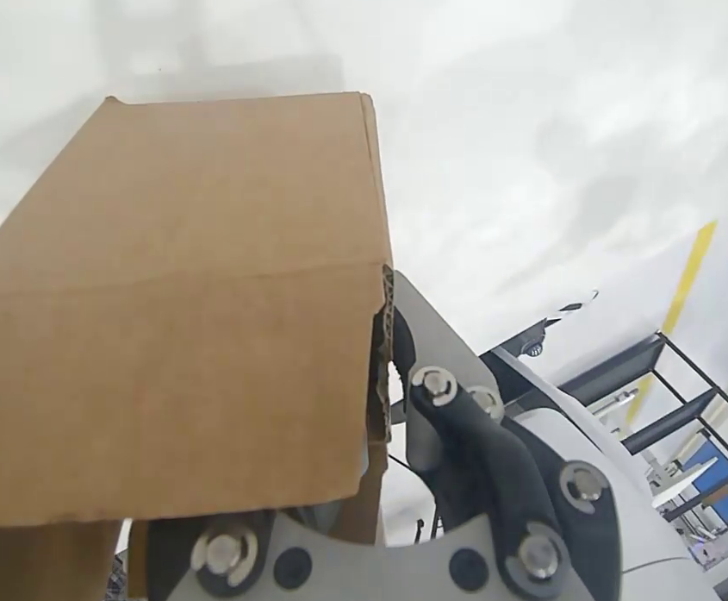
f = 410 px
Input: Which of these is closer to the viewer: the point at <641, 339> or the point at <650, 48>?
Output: the point at <650, 48>
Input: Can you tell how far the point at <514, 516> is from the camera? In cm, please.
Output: 6.4cm
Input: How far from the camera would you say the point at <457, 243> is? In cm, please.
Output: 26.9cm
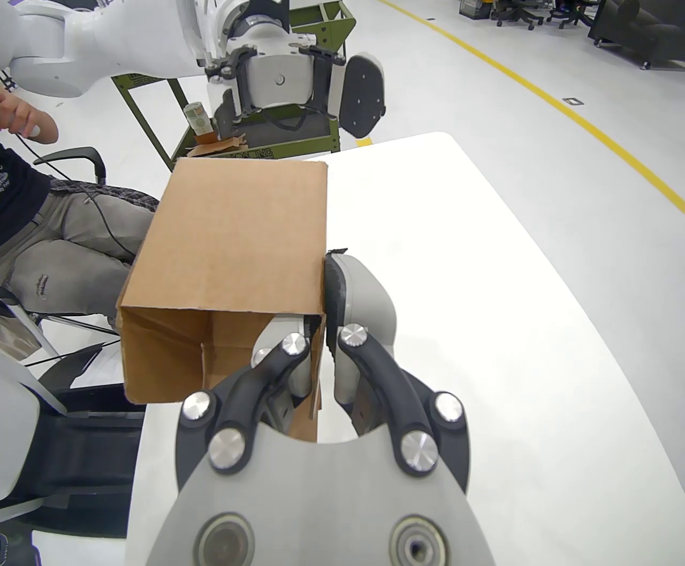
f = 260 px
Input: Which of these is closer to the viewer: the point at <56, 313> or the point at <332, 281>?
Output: the point at <332, 281>
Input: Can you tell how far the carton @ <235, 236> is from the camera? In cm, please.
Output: 11.0cm
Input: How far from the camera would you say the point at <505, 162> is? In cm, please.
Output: 133.8cm
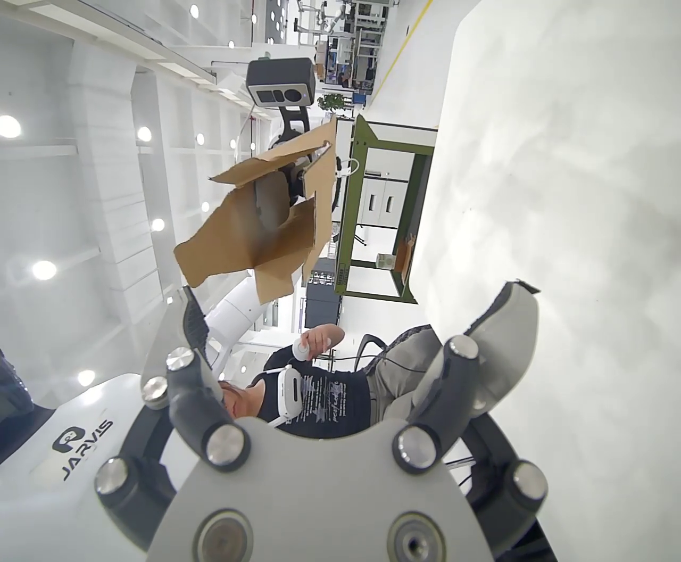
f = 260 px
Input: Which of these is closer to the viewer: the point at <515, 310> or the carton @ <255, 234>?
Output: the point at <515, 310>
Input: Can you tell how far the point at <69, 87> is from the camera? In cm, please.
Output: 312.5cm
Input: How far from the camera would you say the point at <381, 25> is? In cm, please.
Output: 406.7cm
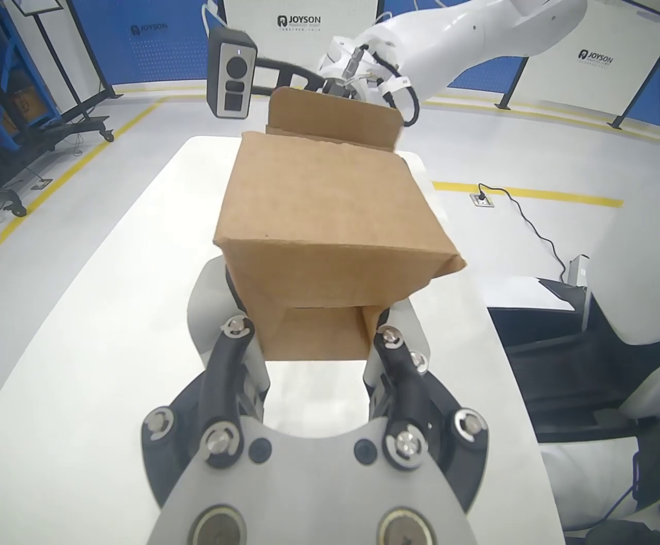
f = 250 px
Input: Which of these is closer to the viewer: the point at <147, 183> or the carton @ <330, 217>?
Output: the carton @ <330, 217>
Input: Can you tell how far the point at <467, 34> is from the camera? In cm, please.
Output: 25.8cm
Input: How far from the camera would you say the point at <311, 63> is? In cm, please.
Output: 242.7cm
